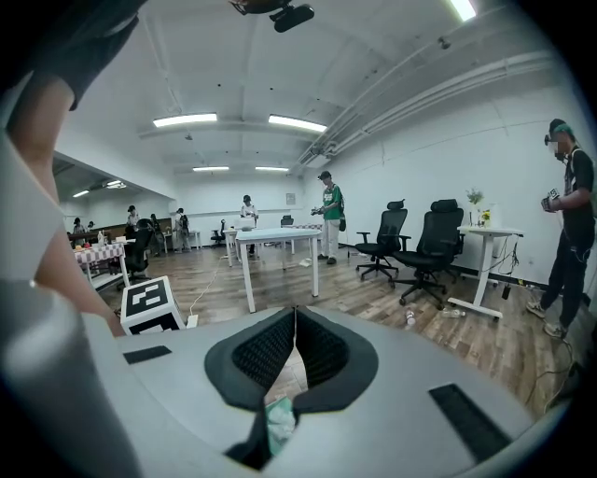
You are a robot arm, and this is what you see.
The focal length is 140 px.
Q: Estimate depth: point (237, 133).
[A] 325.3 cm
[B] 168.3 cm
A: [A]
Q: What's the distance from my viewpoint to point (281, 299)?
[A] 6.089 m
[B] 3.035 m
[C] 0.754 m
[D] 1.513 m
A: [D]
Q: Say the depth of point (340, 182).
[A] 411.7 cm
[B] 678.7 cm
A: [A]
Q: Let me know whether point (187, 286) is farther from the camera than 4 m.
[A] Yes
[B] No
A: [B]
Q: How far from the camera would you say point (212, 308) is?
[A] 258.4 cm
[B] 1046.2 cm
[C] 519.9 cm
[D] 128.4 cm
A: [D]
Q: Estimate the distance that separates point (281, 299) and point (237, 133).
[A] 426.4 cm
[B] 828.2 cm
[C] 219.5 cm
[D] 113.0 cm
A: [A]
